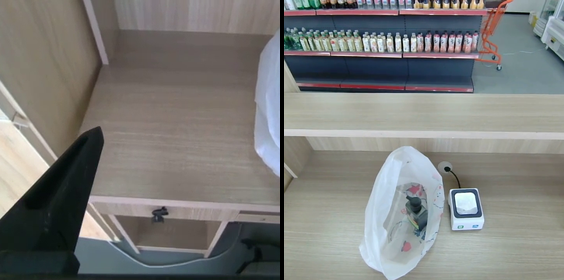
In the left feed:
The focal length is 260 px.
need distance pixel x=132, y=228 to pixel x=120, y=69
(in centimeters) A rough figure will do. Return JSON. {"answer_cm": 50}
In this picture, how far from the camera is pixel x=113, y=187 in centimeters? A rough figure will do. Return JSON. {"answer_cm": 42}
Looking at this photo, what's the depth of pixel x=207, y=16 in centimeters? A rough figure will do. Return JSON. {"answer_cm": 60}
